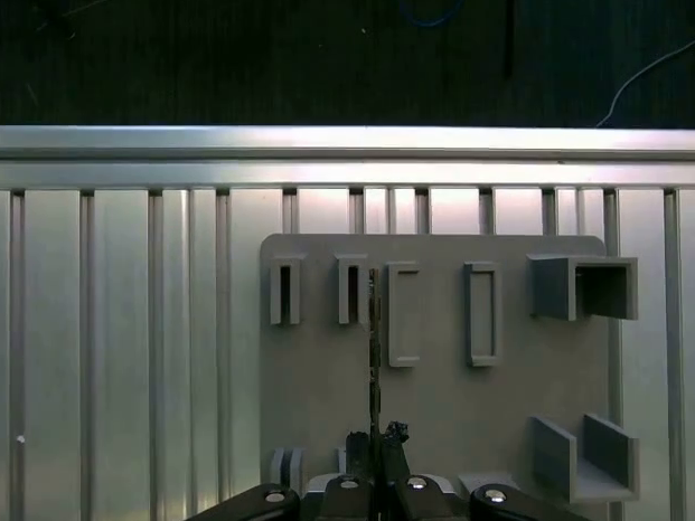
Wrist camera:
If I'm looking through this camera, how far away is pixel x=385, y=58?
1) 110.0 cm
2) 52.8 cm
1

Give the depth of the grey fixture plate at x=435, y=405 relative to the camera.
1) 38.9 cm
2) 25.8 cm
2

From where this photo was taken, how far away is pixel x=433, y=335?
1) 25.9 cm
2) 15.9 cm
1

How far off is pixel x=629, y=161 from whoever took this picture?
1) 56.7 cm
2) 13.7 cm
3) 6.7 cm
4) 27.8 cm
4

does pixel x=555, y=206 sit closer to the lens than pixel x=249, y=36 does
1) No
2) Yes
2

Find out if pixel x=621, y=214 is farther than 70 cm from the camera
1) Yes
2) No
2

